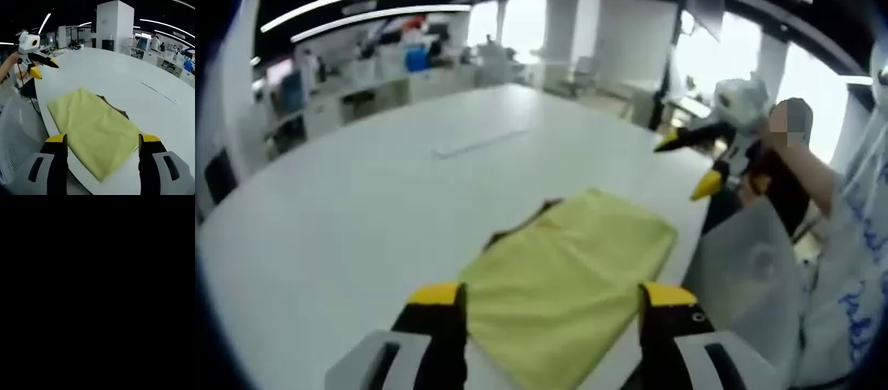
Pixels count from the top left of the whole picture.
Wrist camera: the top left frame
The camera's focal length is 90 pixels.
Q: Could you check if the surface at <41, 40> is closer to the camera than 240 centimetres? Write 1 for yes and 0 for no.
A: 0
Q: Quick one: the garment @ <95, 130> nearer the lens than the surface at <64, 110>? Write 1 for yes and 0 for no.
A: 1
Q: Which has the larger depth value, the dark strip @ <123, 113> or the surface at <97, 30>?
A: the surface at <97, 30>
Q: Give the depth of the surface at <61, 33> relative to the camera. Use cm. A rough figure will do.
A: approx. 463 centimetres
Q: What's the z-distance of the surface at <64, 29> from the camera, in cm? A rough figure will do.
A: approx. 455 centimetres
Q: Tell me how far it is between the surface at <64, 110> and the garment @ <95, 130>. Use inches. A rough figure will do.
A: approx. 6 inches
